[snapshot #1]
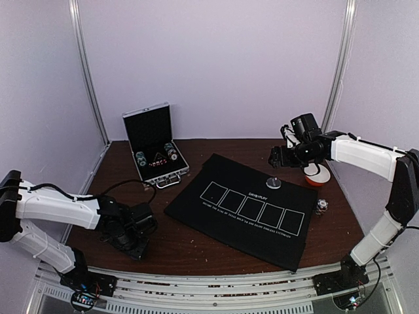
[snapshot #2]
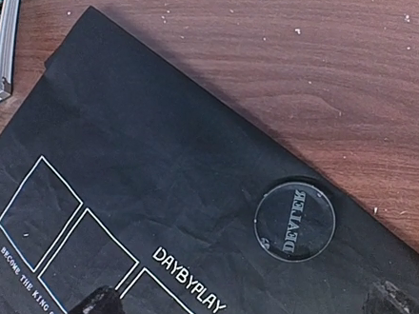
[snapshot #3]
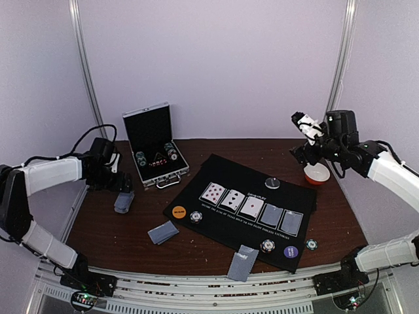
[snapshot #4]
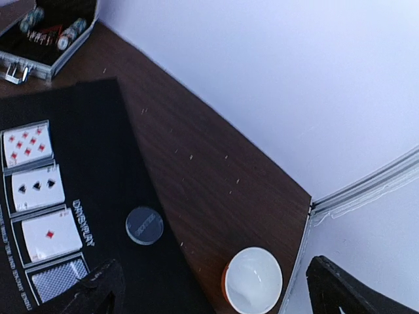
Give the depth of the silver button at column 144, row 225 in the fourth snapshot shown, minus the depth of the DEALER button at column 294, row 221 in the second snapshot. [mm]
91 millimetres.
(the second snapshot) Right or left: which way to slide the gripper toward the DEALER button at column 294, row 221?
Right.
